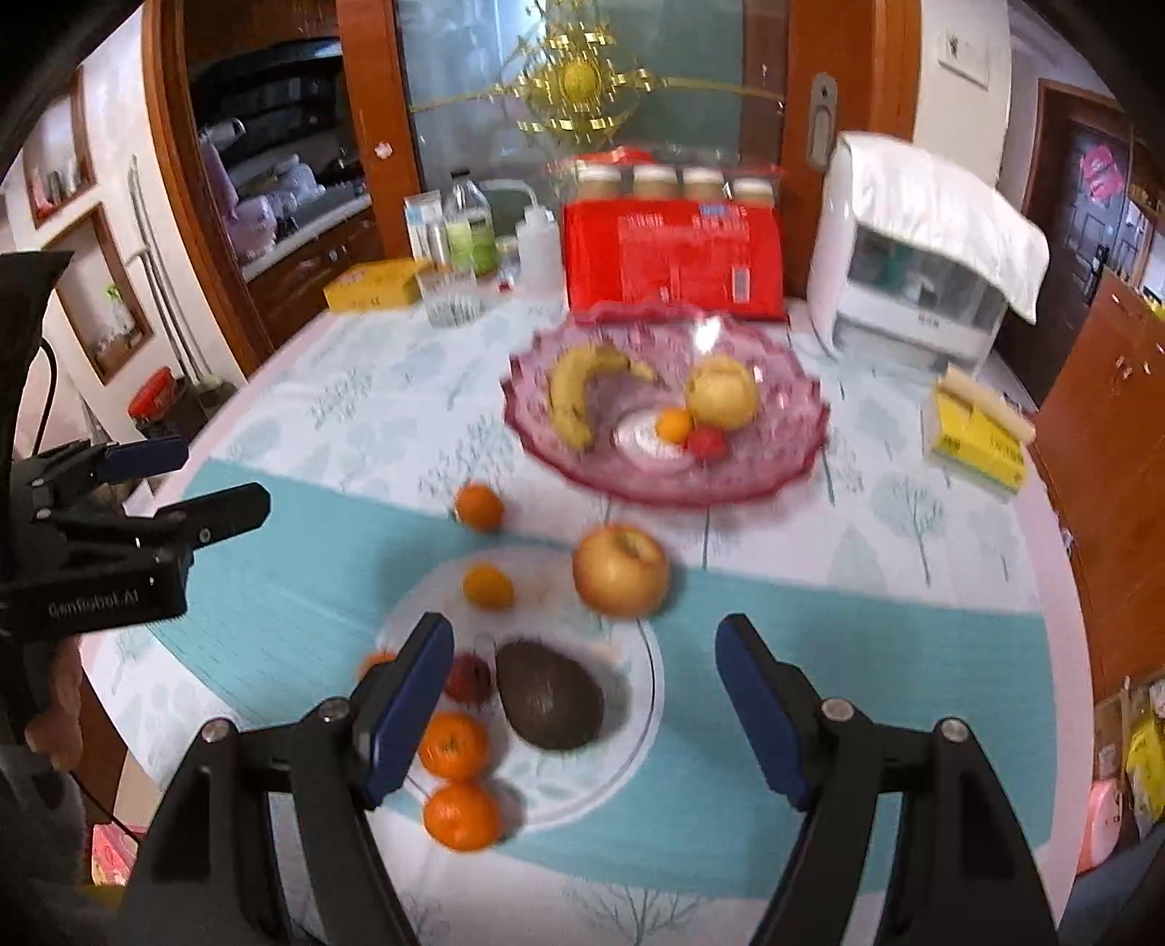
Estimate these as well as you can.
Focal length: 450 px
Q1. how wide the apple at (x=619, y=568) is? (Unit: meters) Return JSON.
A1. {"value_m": 0.062}

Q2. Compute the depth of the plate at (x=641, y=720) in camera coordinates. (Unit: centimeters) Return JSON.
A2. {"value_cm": 25.7}

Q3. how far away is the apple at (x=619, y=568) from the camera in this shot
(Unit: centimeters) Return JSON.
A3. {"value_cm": 26.1}

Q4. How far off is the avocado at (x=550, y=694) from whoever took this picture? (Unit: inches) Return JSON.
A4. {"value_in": 8.8}

